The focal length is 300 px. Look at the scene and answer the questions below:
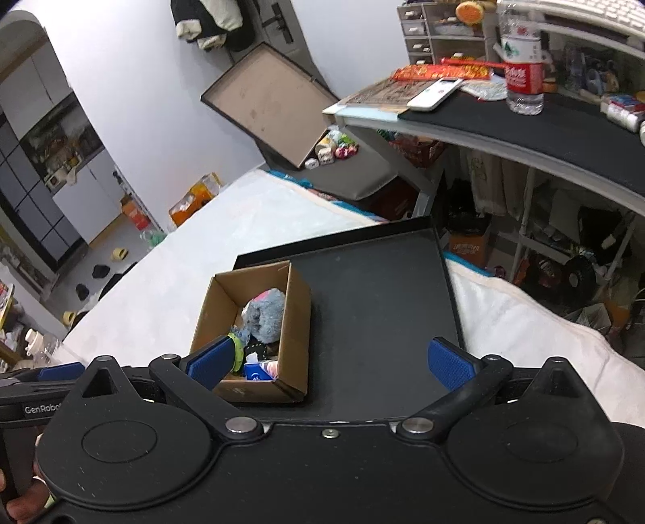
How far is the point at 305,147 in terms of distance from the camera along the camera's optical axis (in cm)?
94.1

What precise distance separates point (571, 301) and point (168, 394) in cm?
80.1

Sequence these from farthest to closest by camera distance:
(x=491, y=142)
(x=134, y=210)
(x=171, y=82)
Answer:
(x=134, y=210)
(x=171, y=82)
(x=491, y=142)

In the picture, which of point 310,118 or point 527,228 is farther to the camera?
point 310,118

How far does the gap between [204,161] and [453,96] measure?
1.604 meters

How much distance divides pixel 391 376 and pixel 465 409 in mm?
357

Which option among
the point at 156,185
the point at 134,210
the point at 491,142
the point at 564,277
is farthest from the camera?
the point at 134,210

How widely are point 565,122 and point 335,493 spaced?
0.505m

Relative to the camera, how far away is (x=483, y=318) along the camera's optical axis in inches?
15.46

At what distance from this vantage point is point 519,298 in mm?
386

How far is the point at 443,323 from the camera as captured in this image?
1.385ft

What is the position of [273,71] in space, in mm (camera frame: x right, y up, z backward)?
(-204, 696, -894)

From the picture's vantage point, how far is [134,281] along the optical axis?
77.9cm

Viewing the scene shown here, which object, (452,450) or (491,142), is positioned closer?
(452,450)

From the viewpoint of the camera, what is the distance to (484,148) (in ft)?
1.122

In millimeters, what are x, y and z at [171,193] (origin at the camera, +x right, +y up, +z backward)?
(-964, 447, -1600)

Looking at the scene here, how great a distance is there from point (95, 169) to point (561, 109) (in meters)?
3.099

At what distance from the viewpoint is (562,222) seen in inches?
24.63

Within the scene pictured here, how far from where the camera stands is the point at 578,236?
0.594 metres

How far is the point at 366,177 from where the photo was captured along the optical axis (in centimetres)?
79.0

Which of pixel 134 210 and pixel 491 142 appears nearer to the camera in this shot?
pixel 491 142

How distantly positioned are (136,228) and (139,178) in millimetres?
864

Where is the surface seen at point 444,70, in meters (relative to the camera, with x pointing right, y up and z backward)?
(0.239, 0.414, -0.501)
